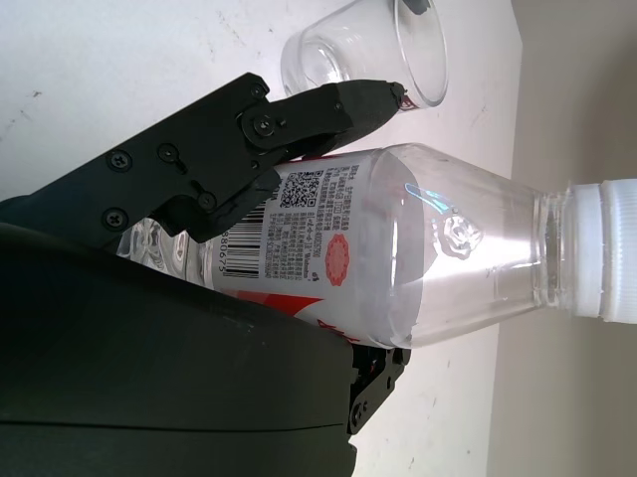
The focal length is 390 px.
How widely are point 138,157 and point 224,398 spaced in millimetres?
45

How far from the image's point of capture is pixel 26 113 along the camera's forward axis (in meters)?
0.142

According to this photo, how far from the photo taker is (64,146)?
15.3 cm

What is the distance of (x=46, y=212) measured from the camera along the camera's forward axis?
0.205ft

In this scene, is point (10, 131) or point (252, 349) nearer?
point (252, 349)

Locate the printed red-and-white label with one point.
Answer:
(308,224)

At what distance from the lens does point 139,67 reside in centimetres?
17.6

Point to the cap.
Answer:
(607,248)

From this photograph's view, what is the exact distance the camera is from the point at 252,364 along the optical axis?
0.225 ft

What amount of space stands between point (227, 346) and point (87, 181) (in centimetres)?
3.7

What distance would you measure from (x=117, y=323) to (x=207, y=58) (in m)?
0.190

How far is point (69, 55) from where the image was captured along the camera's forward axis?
15.3cm

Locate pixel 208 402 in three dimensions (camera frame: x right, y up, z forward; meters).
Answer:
(-0.019, -0.026, 0.062)

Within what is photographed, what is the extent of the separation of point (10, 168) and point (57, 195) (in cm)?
10.4

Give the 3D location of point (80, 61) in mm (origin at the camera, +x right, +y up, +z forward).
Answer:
(-100, 72, 157)

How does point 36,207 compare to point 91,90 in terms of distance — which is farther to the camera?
point 91,90

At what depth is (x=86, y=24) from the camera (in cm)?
15.8

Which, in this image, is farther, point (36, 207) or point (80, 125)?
point (80, 125)

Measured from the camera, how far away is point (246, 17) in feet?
0.741
